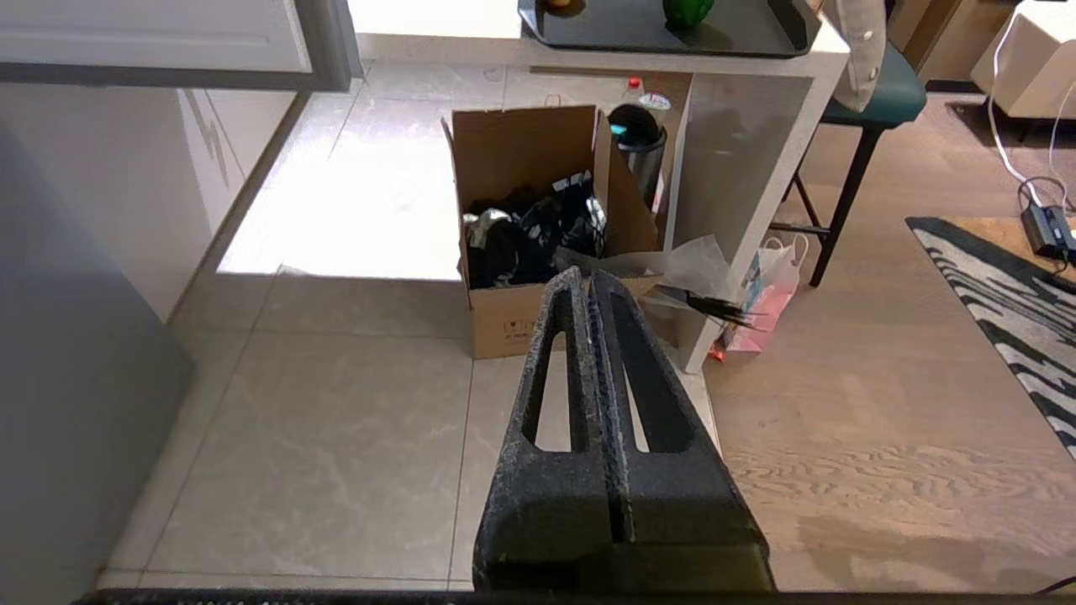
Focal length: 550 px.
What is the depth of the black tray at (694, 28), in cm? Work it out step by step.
Real size ~ 38.2 cm
Edges: (530, 28), (819, 28)
Size in pixels = 819 - 530 = 289 px
Depth = focal length * real size / size in pixels = 550 * 38.2 / 289 = 72.7 cm
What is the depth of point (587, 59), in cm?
74.9
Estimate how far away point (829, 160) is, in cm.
202.9
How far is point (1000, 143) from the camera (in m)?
2.098
